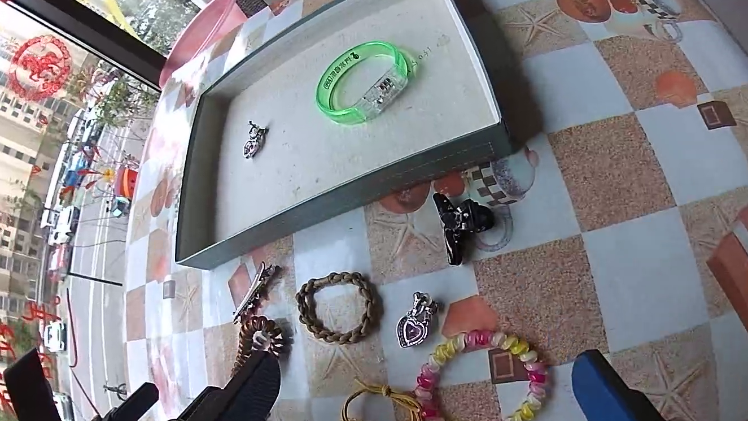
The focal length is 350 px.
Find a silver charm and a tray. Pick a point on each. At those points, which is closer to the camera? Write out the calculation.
Silver charm: at (413, 327), depth ≈ 19.6 cm
Tray: at (316, 169), depth ≈ 25.0 cm
Compare the depths: 19.6 < 25.0
Closer: silver charm
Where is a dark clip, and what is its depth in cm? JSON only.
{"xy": [463, 220], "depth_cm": 18.5}
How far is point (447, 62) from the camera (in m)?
0.228
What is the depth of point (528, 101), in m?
0.204
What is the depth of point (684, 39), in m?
0.162
